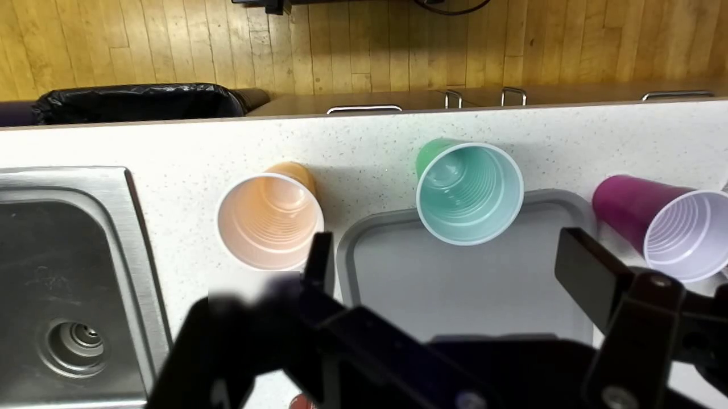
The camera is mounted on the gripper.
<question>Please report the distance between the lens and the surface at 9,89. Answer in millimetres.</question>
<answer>about 1255 mm</answer>
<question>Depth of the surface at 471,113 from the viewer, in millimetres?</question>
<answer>about 450 mm</answer>
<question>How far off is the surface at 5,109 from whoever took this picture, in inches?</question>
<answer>about 33.9 in</answer>
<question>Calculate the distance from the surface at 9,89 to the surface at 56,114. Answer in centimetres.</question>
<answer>about 71.0 cm</answer>
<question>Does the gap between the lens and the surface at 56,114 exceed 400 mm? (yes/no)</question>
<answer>yes</answer>
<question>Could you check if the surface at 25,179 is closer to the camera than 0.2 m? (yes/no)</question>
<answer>no</answer>
